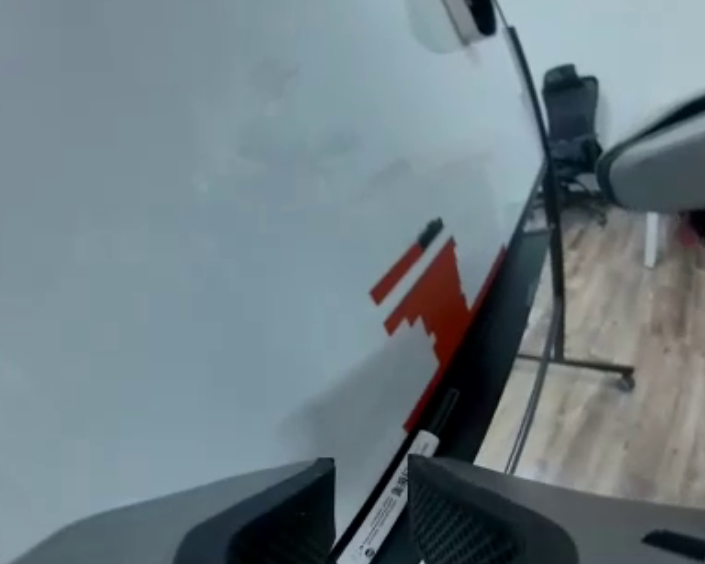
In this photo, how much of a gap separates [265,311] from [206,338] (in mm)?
26

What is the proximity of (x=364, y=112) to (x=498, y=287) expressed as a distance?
0.724 feet

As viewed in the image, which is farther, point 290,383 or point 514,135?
point 514,135

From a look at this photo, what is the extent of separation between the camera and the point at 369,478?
15.4 centimetres

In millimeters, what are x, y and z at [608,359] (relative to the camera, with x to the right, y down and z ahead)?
(1176, 316, 956)

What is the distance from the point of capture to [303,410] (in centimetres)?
12.4

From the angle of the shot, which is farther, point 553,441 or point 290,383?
point 553,441

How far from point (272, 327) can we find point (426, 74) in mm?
241

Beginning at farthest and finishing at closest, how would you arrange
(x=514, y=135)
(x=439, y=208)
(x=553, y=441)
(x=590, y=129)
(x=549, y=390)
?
(x=590, y=129), (x=549, y=390), (x=553, y=441), (x=514, y=135), (x=439, y=208)

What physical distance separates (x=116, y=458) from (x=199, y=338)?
0.053m

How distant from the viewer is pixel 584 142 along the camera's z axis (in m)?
1.539

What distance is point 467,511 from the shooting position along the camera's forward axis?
0.060 m

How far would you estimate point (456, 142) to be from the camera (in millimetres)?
241

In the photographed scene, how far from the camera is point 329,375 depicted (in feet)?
0.444

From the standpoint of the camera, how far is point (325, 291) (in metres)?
0.135

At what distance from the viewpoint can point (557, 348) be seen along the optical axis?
3.250ft

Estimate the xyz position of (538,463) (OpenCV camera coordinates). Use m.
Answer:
(0.713, 0.671, 0.787)

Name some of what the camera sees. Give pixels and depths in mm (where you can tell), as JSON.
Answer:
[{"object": "dark tray", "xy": [491, 338], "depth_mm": 235}, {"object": "office chair", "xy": [570, 109], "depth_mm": 1513}, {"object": "black whiteboard marker", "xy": [386, 517]}]
